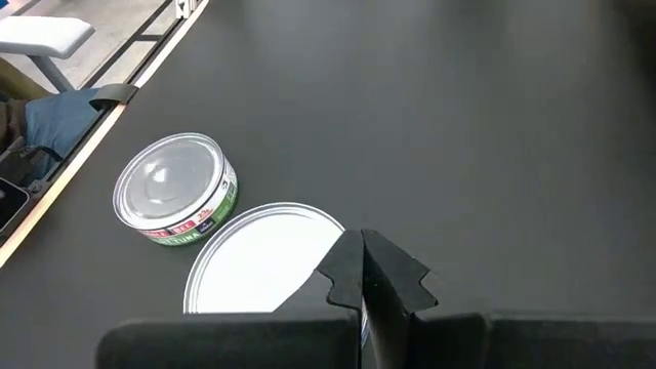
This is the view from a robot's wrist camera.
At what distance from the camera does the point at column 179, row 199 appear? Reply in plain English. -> The image puts the point at column 179, row 199 at a depth of 23.4 centimetres.
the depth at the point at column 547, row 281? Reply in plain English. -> The scene depth at the point at column 547, row 281 is 19.3 centimetres.
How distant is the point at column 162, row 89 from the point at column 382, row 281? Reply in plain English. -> Measured in 3D, the distance from the point at column 382, row 281 to the point at column 162, row 89 is 37.2 centimetres.
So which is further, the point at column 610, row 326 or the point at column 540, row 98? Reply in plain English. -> Looking at the point at column 610, row 326 and the point at column 540, row 98, the one further back is the point at column 540, row 98.
